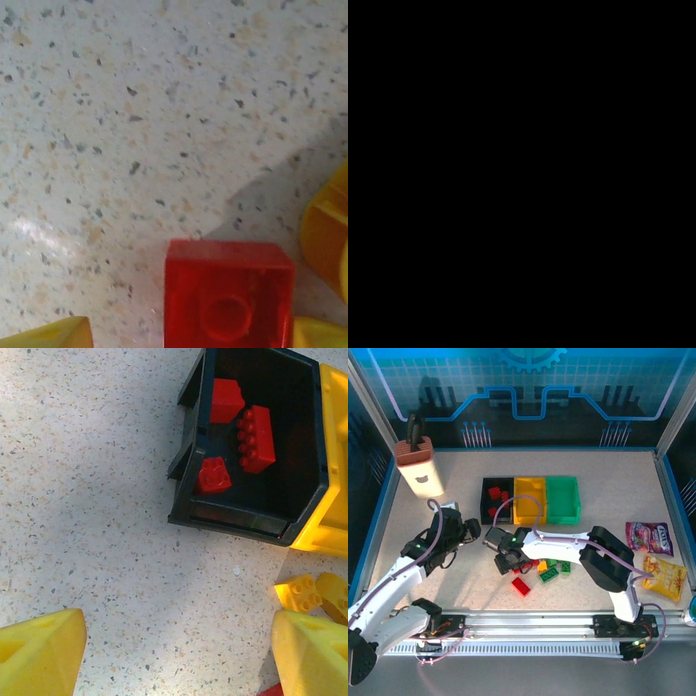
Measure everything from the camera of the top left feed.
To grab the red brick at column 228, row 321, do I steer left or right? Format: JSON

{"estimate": "right"}

